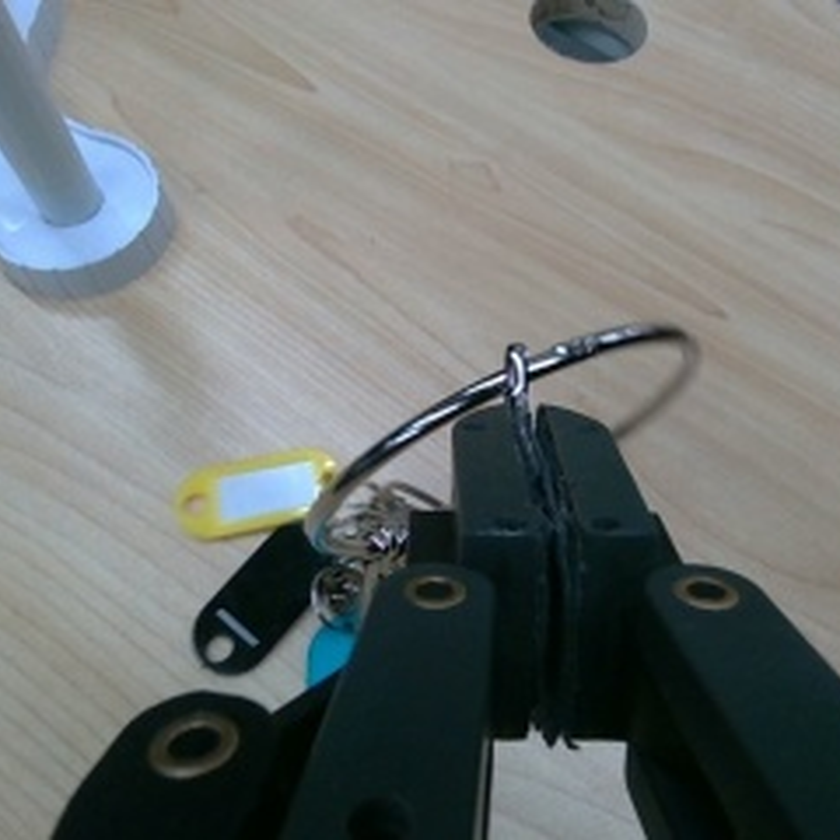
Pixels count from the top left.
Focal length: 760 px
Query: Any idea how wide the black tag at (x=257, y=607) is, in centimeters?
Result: approx. 2.0 cm
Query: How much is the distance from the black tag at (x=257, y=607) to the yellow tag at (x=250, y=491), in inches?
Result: approx. 1.3 in
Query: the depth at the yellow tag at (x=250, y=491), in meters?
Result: approx. 0.222 m
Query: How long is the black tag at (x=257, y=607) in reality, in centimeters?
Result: approx. 4.1 cm
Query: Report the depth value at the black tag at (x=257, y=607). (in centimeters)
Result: approx. 20.8 cm
